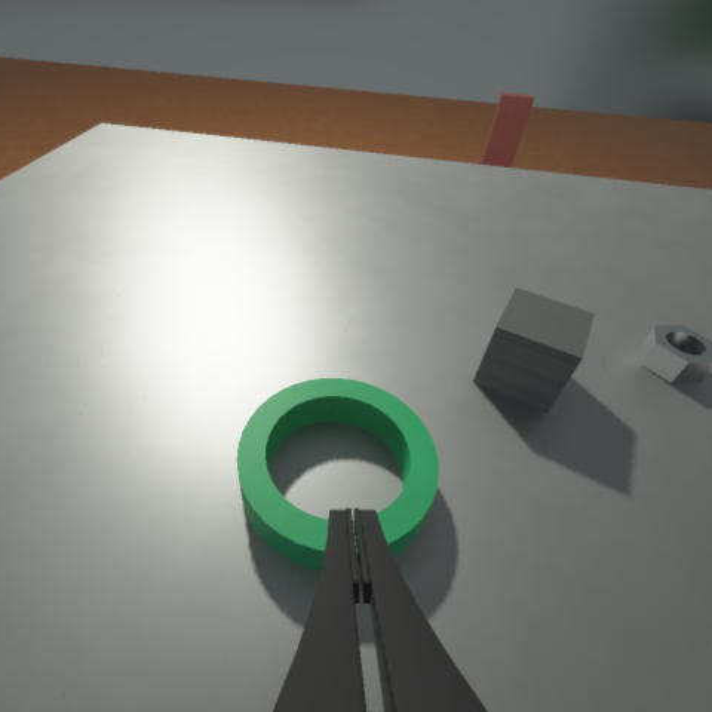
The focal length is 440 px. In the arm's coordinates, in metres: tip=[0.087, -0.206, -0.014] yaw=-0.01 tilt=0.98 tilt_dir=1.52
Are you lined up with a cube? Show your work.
Cube: pixel (534, 349)
Going straight down, the gripper lands at: (338, 583)
Error right in the image: about 0.118 m
Error up in the image: about 0.120 m
Image right, in the arm's axes = (cos(yaw), sin(yaw)) = (cos(-0.01), sin(-0.01)) = (1.000, -0.010)
Image up, in the arm's axes = (-sin(yaw), cos(yaw)) = (0.010, 1.000)
Move = error right * image right + error up * image up = 0.118 * (1.000, -0.010) + 0.120 * (0.010, 1.000) = (0.119, 0.119) m
Target = tip + move = (0.087, -0.206) + (0.119, 0.119) = (0.206, -0.087) m
Length of the move = sqrt(0.119^2 + 0.119^2) = 0.168 m
Lined up (within 0.02 m)? 0.168 >= 0.02, so no
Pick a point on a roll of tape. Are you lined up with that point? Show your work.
Roll of tape: pixel (341, 407)
Going straight down, the gripper lands at: (338, 583)
Error right in the image: about 0.003 m
Error up in the image: about 0.095 m
Image right, in the arm's axes = (cos(yaw), sin(yaw)) = (cos(-0.01), sin(-0.01)) = (1.000, -0.010)
Image up, in the arm's axes = (-sin(yaw), cos(yaw)) = (0.010, 1.000)
Move = error right * image right + error up * image up = 0.003 * (1.000, -0.010) + 0.095 * (0.010, 1.000) = (0.004, 0.095) m
Target = tip + move = (0.087, -0.206) + (0.004, 0.095) = (0.091, -0.111) m
Length of the move = sqrt(0.004^2 + 0.095^2) = 0.095 m
Lined up (within 0.02 m)? 0.095 >= 0.02, so no
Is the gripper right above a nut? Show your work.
Nut: pixel (675, 361)
Going straight down, the gripper lands at: (338, 583)
Error right in the image: about 0.235 m
Error up in the image: about 0.143 m
Image right, in the arm's axes = (cos(yaw), sin(yaw)) = (cos(-0.01), sin(-0.01)) = (1.000, -0.010)
Image up, in the arm's axes = (-sin(yaw), cos(yaw)) = (0.010, 1.000)
Move = error right * image right + error up * image up = 0.235 * (1.000, -0.010) + 0.143 * (0.010, 1.000) = (0.236, 0.141) m
Target = tip + move = (0.087, -0.206) + (0.236, 0.141) = (0.323, -0.065) m
Length of the move = sqrt(0.236^2 + 0.141^2) = 0.275 m
Lined up (within 0.02 m)? 0.275 >= 0.02, so no
